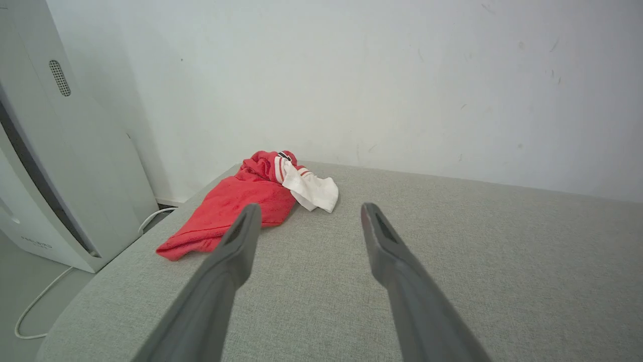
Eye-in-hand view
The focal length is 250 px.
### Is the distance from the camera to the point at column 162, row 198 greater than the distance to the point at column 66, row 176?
Yes

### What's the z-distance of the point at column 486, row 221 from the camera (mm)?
360 mm

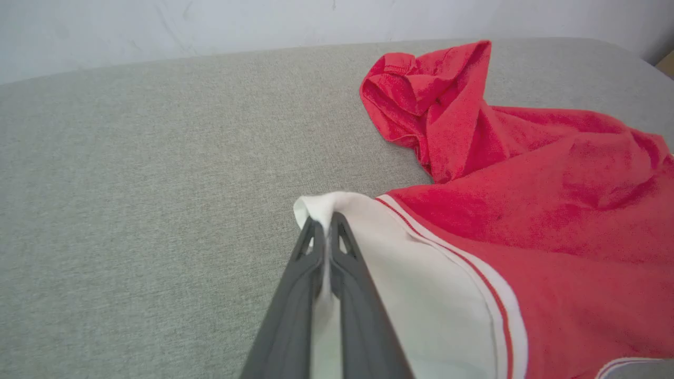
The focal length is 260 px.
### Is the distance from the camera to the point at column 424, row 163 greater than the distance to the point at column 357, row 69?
No

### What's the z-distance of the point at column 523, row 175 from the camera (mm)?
176 mm

